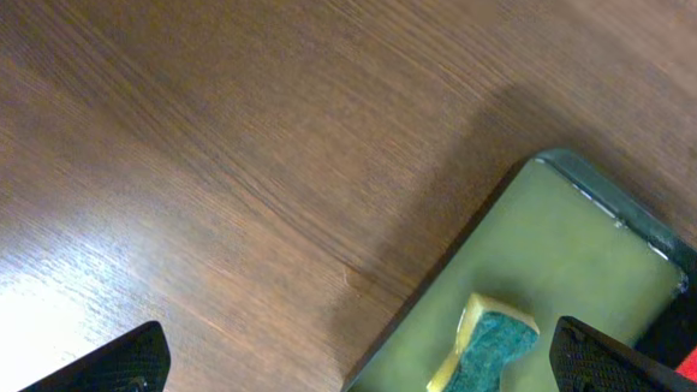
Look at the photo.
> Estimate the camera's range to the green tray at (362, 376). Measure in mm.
about 325 mm
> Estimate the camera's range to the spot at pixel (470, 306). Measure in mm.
about 306 mm
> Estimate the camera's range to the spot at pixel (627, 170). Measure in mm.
about 303 mm
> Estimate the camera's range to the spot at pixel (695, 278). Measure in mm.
about 289 mm
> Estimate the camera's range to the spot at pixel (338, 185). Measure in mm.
about 314 mm
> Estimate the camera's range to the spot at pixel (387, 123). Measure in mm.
about 308 mm
